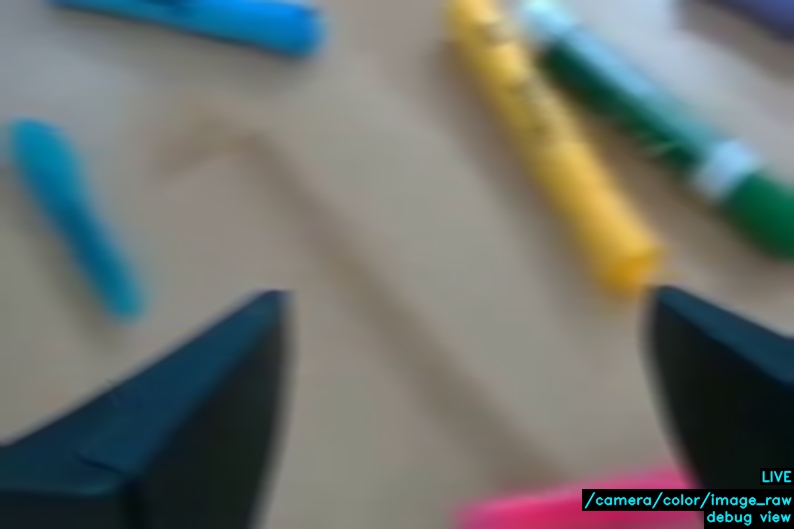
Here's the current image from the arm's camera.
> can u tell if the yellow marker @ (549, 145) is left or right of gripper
right
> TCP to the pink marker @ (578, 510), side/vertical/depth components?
right by 2.7 cm, down by 6.9 cm and forward by 3.3 cm
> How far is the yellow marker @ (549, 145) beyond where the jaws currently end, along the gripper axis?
about 11.0 cm
